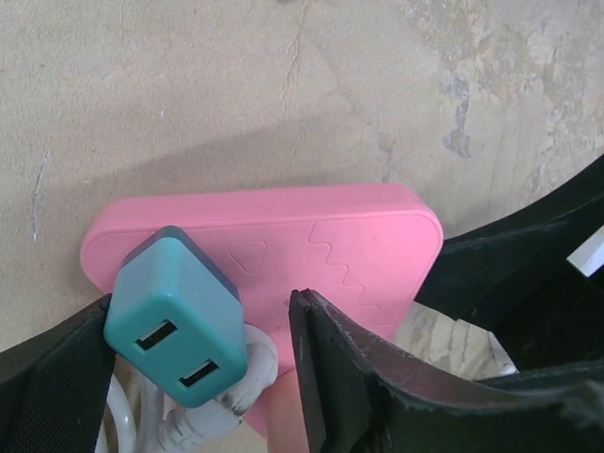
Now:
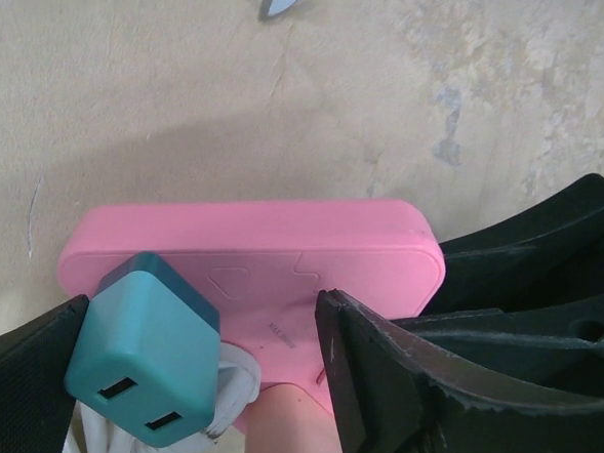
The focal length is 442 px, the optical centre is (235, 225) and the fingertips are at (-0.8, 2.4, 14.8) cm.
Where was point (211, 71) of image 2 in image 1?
[227, 47]
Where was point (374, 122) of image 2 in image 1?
[388, 109]
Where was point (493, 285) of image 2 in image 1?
[539, 261]
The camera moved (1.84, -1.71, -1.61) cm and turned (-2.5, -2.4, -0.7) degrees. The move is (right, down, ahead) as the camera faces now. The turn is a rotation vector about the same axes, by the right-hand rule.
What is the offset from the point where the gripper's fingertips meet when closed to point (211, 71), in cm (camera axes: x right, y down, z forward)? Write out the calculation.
Same point in image 1: (227, 47)
Lens distortion: small
With the camera's turn undone = (227, 47) rotated by (2.5, 2.4, 0.7) degrees = (248, 24)
Disparity in y = 24 - 71 = -47 px
Pixels from centre = 24 - 225 = -201 px
Depth = (focal length · move down - pixels from centre · move ahead) / disparity = (442 · (-1.71) - (-201) · (-1.61)) / (-47) = (-755.82 - 323.61) / (-47) = -1079.43 / (-47) = 23.0 cm
Right of the camera = (x - centre x) · depth / focal length = (211 - 235) · 23.0 / 442 = -1.2 cm
Down from the camera = (y - centre y) · depth / focal length = (71 - 225) · 23.0 / 442 = -8.0 cm
Offset = (right, down, depth) - fingertips = (-1.2, -8.0, 23.0) - (-0.8, 2.4, 14.8) = (-0.4, -10.4, 8.2) cm
Between the fingers? no
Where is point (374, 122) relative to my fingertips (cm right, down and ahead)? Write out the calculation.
Same point in image 1: (388, 109)
Lens distortion: small
With the camera's turn undone = (388, 109) rotated by (2.5, 2.4, 0.7) degrees = (413, 88)
Disparity in x = 413 - 374 = 39 px
Pixels from centre = 413 - 235 = 178 px
Depth = (focal length · move right - pixels from centre · move ahead) / disparity = (442 · 1.84 - 178 · (-1.61)) / 39 = (813.28 - (-286.58)) / 39 = 1099.86 / 39 = 28.2 cm
Right of the camera = (x - centre x) · depth / focal length = (374 - 235) · 28.2 / 442 = 8.9 cm
Down from the camera = (y - centre y) · depth / focal length = (122 - 225) · 28.2 / 442 = -6.6 cm
Offset = (right, down, depth) - fingertips = (8.9, -6.6, 28.2) - (-0.8, 2.4, 14.8) = (9.7, -9.0, 13.4) cm
Between the fingers? no
